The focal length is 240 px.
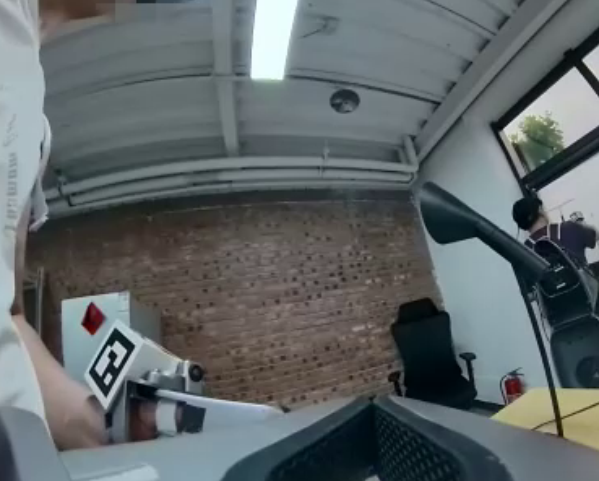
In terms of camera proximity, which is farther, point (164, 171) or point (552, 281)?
point (164, 171)

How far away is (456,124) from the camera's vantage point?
1927mm

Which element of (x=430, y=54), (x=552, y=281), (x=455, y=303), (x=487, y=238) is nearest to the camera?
(x=487, y=238)

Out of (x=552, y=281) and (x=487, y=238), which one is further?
(x=552, y=281)

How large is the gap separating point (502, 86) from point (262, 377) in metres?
3.083

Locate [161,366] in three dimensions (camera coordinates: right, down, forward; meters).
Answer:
(-0.131, 0.108, 0.204)

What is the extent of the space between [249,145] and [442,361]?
261.8cm

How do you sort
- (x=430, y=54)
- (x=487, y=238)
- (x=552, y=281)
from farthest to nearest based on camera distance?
(x=430, y=54) → (x=552, y=281) → (x=487, y=238)

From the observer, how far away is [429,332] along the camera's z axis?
171.4 cm

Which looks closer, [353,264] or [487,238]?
[487,238]

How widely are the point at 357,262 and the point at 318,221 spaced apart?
1.819 ft

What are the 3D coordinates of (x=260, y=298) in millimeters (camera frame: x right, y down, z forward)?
(-343, 483, 2110)

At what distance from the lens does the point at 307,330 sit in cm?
202.9

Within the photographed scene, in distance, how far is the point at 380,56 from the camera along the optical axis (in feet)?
5.284

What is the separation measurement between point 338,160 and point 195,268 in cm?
157.8

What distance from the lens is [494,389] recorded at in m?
1.443

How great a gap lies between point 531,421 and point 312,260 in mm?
2020

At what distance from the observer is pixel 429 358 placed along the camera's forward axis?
1.633m

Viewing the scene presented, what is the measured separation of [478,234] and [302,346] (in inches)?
72.85

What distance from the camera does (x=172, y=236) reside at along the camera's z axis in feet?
7.419

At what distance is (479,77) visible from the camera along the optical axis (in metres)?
1.451

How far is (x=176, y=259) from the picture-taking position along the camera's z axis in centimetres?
218.3

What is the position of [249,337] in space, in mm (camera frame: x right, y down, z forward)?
(-441, 780, 1980)
